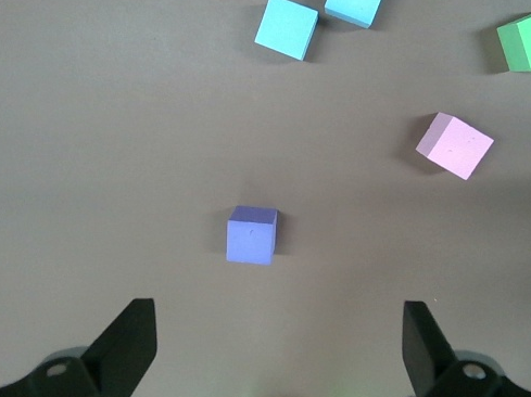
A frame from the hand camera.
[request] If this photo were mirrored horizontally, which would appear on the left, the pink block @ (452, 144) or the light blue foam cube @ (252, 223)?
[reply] the pink block
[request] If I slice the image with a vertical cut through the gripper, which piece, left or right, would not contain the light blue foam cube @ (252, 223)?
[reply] right
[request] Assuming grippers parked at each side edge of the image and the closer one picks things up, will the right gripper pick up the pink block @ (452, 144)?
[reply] yes
